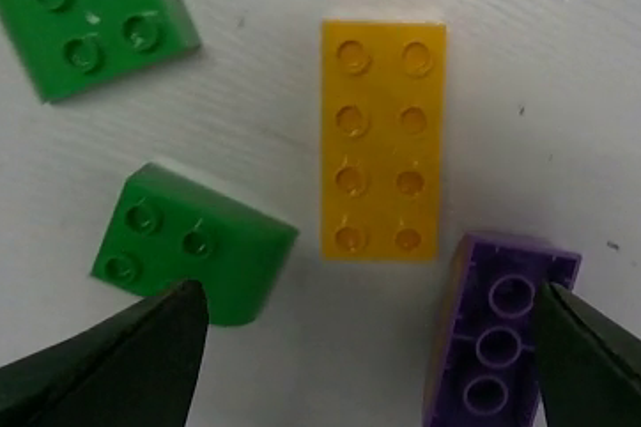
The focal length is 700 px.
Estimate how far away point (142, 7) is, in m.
0.170
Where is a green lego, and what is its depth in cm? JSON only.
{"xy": [91, 15], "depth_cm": 17.0}
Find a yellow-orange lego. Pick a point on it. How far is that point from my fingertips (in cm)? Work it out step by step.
Where the fingertips would meet: at (367, 298), depth ~ 14.9 cm
Yellow-orange lego: at (383, 68), depth ~ 17.6 cm
Ahead = object depth - fingertip depth = 17.6 - 14.9 = 2.7 cm
Right of the fingertips ~ 0.3 cm
Down from the fingertips ~ -5.5 cm
Straight-line distance = sqrt(ahead**2 + right**2 + down**2) = sqrt(2.7**2 + 0.3**2 + (-5.5)**2) = 6.1 cm
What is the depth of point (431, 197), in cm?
18.5
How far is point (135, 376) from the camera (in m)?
0.111
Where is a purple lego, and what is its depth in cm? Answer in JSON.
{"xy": [480, 387], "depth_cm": 20.3}
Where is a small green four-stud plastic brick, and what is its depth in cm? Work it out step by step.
Pixel: (174, 229)
Edge pixels: (113, 215), (273, 285)
Size in pixels = sqrt((273 - 113)**2 + (285 - 215)**2) = 175 px
Real size ~ 4.8 cm
Depth = focal length * real size / size in pixels = 700 * 4.8 / 175 = 19.2 cm
